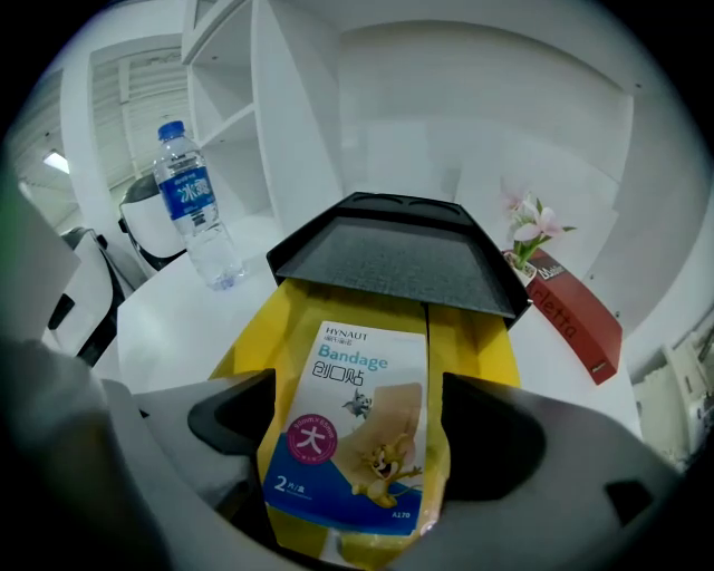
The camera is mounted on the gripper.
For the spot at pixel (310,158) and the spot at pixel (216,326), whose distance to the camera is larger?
the spot at pixel (310,158)
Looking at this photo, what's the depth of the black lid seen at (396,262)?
15 centimeters
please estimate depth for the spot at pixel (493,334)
12 centimeters
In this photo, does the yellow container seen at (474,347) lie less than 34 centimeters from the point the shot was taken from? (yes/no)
yes
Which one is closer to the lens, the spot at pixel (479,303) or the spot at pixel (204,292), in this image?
the spot at pixel (479,303)
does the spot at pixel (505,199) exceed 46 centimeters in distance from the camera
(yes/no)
no
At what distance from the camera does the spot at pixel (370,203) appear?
24 centimeters
